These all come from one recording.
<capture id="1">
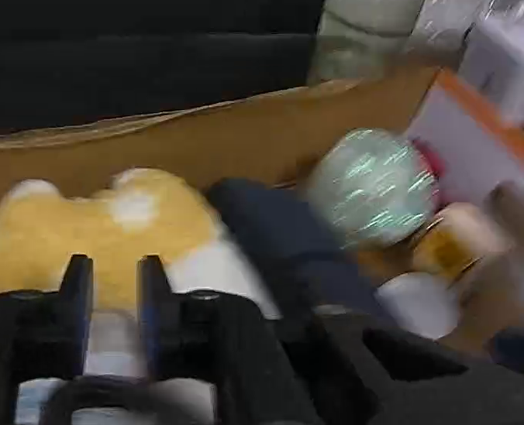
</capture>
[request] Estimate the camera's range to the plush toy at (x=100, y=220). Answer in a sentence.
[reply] Its depth is about 225 millimetres.
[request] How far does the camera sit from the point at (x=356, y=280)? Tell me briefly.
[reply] 245 millimetres, roughly.
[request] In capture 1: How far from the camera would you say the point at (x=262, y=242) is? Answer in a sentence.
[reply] I'd estimate 245 millimetres.
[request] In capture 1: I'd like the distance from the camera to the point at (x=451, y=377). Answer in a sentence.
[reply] It's 78 millimetres away.
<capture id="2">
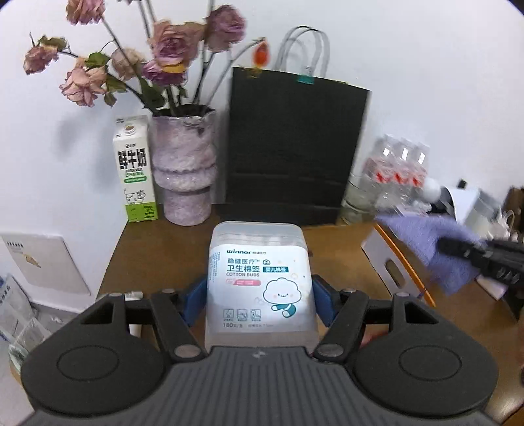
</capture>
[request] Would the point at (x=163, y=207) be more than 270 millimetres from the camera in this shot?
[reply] yep
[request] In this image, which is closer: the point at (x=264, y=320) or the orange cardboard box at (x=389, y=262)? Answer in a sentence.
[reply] The point at (x=264, y=320) is closer.
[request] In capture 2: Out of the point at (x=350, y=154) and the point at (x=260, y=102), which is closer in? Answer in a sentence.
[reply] That would be the point at (x=260, y=102).
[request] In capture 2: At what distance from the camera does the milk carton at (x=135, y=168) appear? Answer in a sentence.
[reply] It's 435 millimetres away.
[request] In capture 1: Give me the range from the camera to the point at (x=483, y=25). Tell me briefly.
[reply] Estimated at 451 millimetres.
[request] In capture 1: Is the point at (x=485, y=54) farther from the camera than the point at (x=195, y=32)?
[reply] yep
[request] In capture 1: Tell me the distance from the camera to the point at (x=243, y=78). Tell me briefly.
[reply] Depth: 378 millimetres.
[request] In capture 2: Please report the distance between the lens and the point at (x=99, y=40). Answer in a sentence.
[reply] That's 326 millimetres.
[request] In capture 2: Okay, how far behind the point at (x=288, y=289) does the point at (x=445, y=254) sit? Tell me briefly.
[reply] 66 millimetres.
